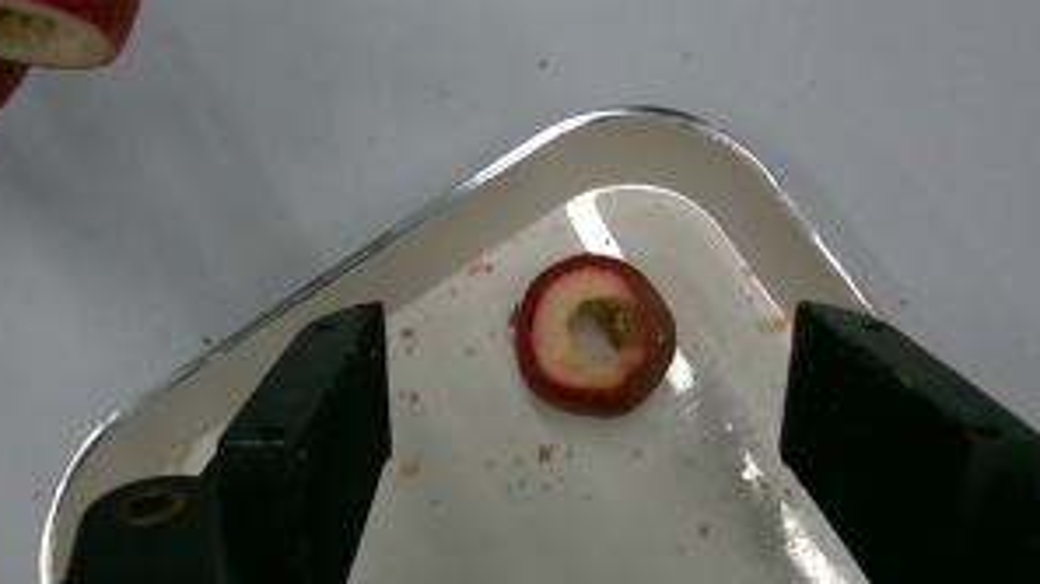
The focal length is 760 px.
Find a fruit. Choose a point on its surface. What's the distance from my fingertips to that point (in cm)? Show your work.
Where the fingertips would meet: at (580, 362), depth ≈ 11.2 cm
Fruit: at (590, 319), depth ≈ 13.4 cm
Ahead = object depth - fingertip depth = 13.4 - 11.2 = 2.2 cm
Right of the fingertips ≈ 0.4 cm
Down from the fingertips ≈ -0.6 cm
Straight-line distance = √(ahead² + right² + down²) = √(2.2² + 0.4² + (-0.6)²) = 2.3 cm
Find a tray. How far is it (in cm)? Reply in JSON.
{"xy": [607, 575], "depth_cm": 14.0}
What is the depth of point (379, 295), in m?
0.149
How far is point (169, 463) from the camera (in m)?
0.152
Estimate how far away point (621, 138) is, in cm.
14.4
